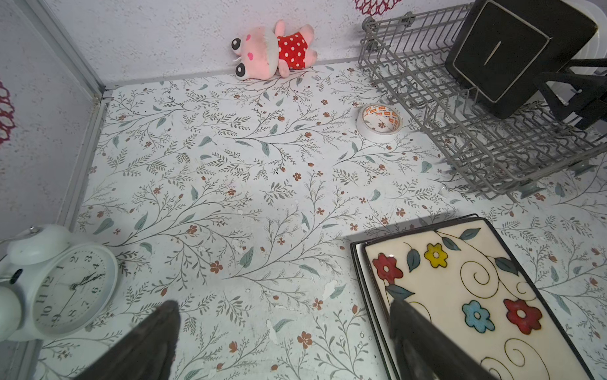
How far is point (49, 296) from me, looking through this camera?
232 mm
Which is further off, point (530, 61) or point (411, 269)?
point (530, 61)
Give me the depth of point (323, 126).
505 mm
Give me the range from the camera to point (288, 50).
538 mm
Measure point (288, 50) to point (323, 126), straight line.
206 mm
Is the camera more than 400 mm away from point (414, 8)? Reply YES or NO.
YES
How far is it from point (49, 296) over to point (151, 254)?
121 mm
